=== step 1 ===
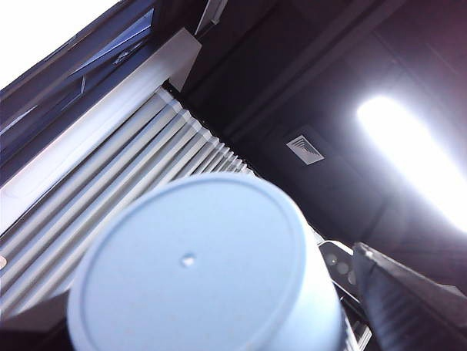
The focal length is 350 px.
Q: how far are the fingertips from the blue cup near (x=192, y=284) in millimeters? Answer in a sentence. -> I'd put it at 60 mm.
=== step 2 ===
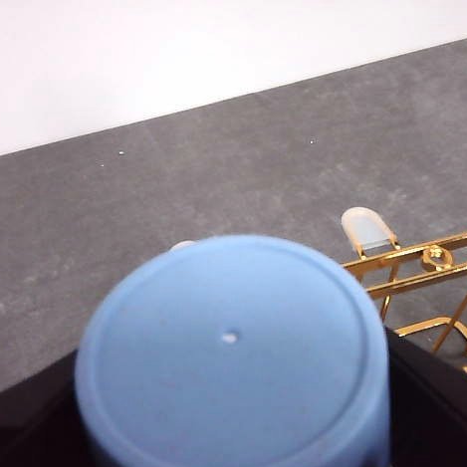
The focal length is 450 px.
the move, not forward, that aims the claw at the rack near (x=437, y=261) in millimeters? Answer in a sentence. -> The offset is 71 mm to the right and 5 mm up.
